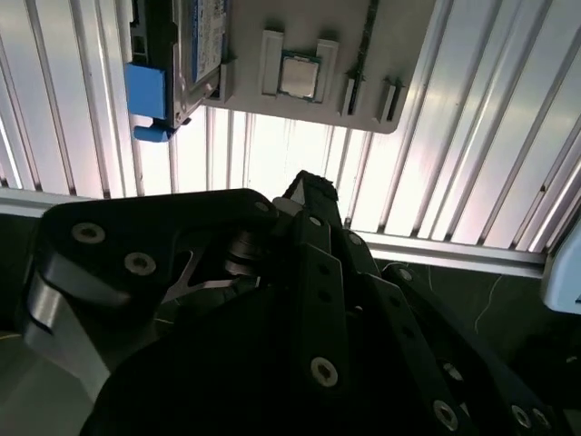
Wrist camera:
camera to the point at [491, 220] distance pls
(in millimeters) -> About 409mm.
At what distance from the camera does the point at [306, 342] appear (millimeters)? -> Approximately 68mm.
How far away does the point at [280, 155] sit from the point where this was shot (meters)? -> Maybe 0.379m.
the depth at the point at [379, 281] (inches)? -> Depth: 4.0in.
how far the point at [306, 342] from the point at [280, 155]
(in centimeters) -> Around 32.3cm, point to point.
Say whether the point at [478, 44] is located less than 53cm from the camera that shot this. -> yes
